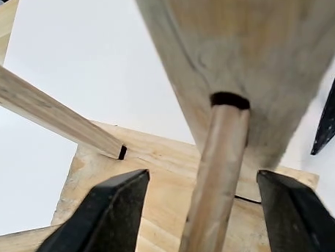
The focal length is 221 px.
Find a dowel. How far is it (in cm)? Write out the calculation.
Location: (210, 182)
Opposite edges: (190, 201), (231, 210)
Size in the image = √((231 - 190)² + (210 - 201)²) = 42 px
Actual size ≈ 1.2 cm
Distance = focal length × actual size / size in the image = 221 × 1.2 / 42 = 6.3 cm
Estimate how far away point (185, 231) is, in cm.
6.7
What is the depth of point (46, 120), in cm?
15.4
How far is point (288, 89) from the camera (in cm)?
6.7
